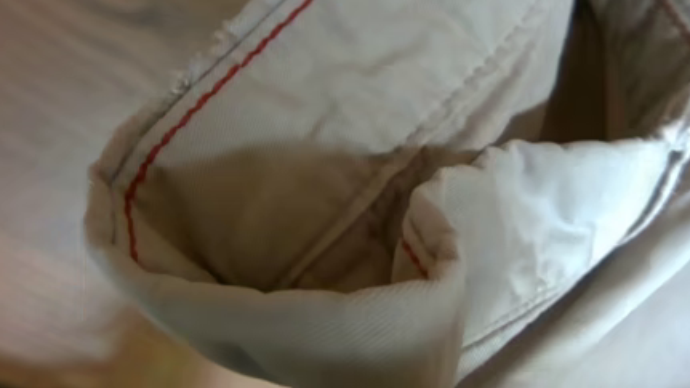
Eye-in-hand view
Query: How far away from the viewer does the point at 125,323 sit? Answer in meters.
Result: Close to 0.246 meters.
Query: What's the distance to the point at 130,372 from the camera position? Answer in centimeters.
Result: Around 25.9 centimeters.
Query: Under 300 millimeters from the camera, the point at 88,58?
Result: Yes.
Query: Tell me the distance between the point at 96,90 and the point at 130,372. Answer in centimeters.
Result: That's roughly 13.8 centimeters.
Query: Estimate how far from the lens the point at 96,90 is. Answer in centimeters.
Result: Close to 20.0 centimeters.
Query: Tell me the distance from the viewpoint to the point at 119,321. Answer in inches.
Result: The camera is 9.7 inches from the point at 119,321.
